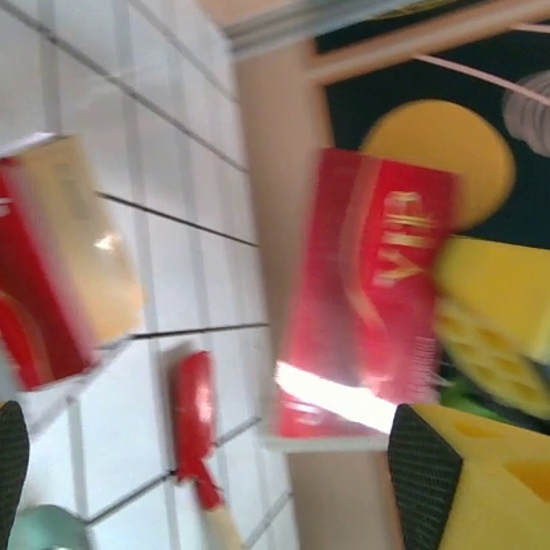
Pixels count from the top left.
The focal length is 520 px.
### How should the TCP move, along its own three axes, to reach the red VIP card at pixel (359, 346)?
right: 4.6 centimeters, down: 2.6 centimeters and forward: 5.6 centimeters

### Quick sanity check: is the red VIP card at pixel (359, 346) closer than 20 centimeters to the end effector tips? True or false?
true

